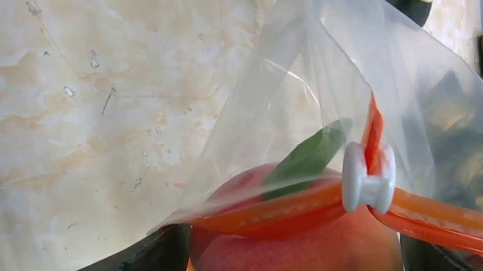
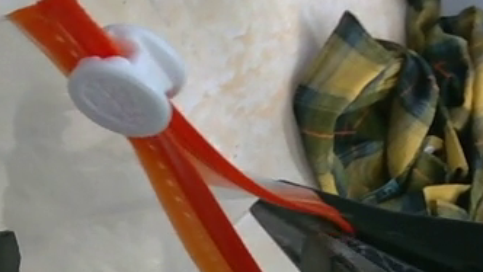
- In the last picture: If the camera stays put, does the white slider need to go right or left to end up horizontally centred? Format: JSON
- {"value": "right"}
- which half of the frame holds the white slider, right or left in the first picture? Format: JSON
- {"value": "right"}
